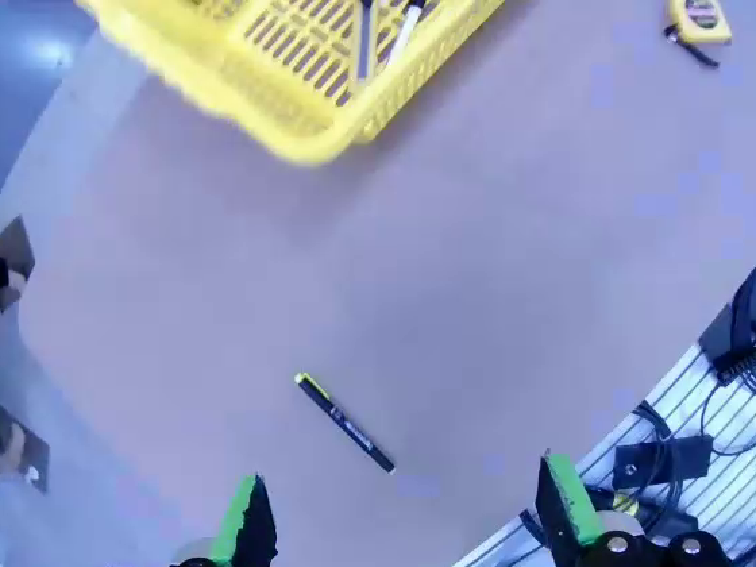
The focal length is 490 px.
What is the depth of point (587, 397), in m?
0.431
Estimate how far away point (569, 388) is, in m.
0.432
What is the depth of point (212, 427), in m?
0.497
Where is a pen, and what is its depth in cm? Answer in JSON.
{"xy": [344, 423], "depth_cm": 46.4}
